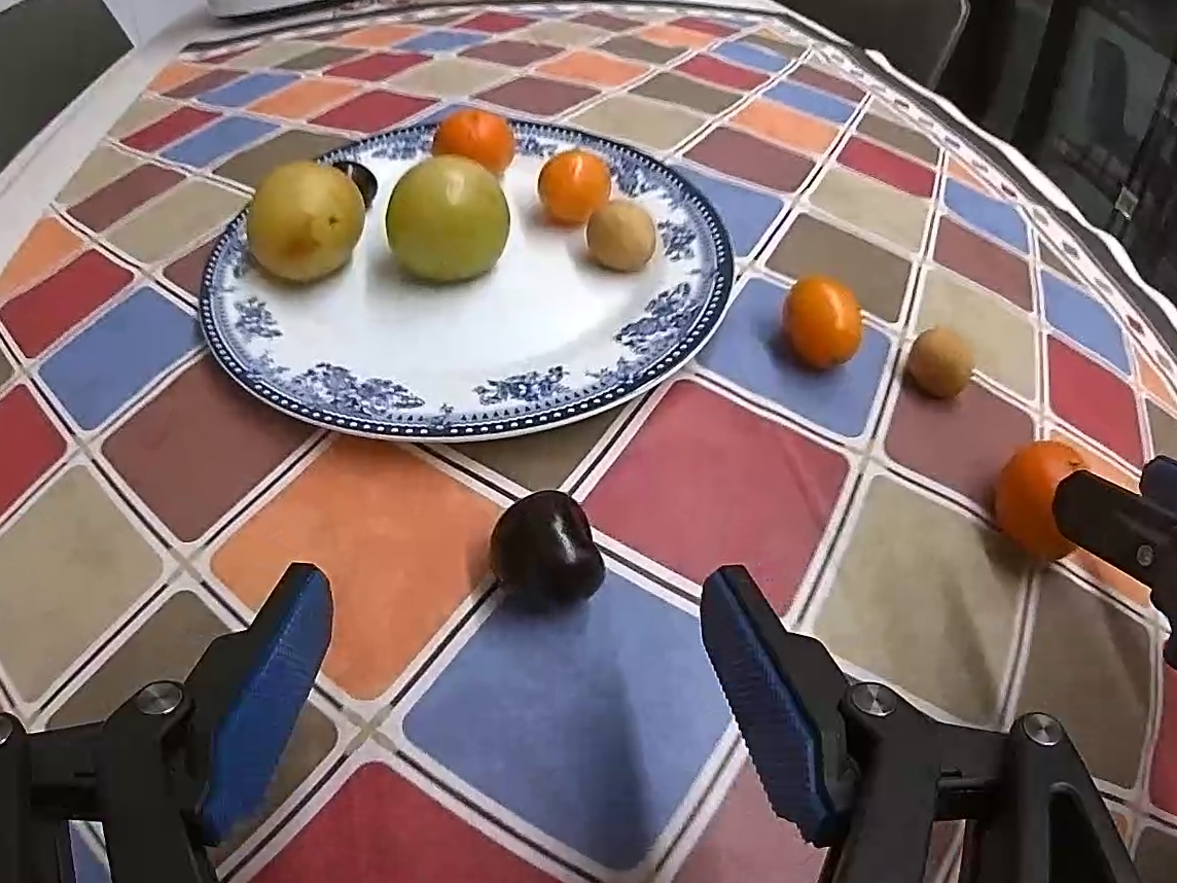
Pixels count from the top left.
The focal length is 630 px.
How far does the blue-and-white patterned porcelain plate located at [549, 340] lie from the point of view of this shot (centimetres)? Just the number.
22.0
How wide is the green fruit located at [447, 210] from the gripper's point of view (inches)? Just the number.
1.8
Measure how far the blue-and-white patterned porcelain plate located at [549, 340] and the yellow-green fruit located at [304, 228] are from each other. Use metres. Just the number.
0.099
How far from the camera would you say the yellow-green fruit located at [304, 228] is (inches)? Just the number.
8.6
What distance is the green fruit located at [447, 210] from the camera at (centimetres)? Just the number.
21.9
